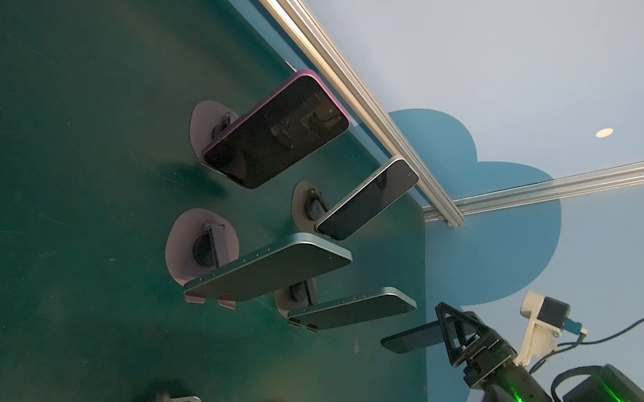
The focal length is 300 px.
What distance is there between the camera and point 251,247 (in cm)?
37.3

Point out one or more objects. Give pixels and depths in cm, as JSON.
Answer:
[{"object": "dark phone", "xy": [409, 341], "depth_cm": 42.4}]

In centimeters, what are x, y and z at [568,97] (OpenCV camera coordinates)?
(41.1, -15.9, 51.3)

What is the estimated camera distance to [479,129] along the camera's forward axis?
598 millimetres

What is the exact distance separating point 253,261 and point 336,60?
0.318 metres

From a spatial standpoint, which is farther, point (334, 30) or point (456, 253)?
point (456, 253)

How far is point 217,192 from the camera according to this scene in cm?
35.1

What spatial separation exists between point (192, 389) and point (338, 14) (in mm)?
457

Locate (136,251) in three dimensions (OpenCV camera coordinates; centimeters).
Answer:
(-16.6, 4.3, 27.4)

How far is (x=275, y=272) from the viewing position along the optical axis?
246mm

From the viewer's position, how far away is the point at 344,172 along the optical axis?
22.53 inches

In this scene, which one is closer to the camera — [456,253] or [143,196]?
[143,196]

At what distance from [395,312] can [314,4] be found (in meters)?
0.382

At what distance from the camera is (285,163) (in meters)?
0.326

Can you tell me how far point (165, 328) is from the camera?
27.9 centimetres

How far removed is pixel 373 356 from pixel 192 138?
45.3 cm

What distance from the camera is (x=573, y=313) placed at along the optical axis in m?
0.626

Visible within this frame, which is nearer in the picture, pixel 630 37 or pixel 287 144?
pixel 287 144
